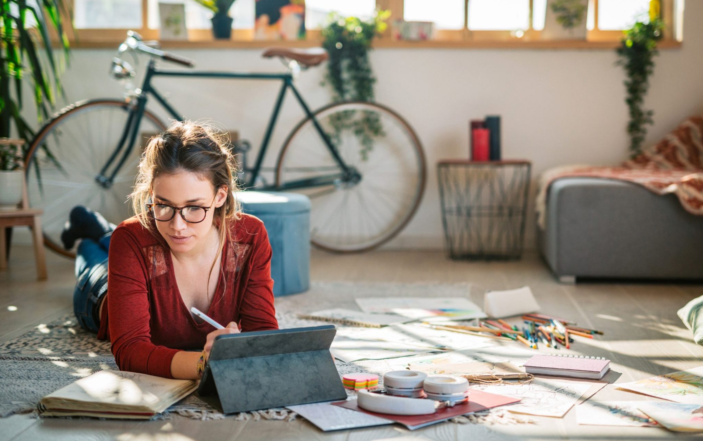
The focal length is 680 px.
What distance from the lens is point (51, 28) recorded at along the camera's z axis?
3842 mm

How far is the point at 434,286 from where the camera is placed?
2.76 meters

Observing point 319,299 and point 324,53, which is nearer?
point 319,299

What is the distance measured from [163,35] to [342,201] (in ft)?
4.42

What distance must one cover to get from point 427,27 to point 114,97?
1767 mm

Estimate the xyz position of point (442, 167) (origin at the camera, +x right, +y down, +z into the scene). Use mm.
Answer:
(492, -288, 3697)

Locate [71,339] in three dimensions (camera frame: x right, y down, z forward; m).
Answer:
(-0.78, 0.33, 1.91)

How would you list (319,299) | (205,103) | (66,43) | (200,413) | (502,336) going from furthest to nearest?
(205,103)
(66,43)
(319,299)
(502,336)
(200,413)

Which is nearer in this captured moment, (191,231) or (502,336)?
(191,231)

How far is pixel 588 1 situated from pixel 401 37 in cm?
99

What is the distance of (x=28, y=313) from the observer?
7.31 feet

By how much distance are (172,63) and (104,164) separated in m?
0.66

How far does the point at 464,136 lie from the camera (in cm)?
371

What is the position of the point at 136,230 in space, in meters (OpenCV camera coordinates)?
(-0.46, 0.02, 1.46)

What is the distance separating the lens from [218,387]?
4.17 feet

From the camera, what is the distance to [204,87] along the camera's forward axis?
378 cm

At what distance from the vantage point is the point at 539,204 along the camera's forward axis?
10.8ft

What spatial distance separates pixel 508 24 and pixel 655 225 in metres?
1.51

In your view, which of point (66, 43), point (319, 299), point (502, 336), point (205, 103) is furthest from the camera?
point (205, 103)

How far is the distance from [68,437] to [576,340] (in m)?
1.35

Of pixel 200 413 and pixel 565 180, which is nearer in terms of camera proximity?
pixel 200 413

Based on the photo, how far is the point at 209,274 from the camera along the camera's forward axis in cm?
155

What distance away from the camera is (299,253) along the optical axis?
2582 mm
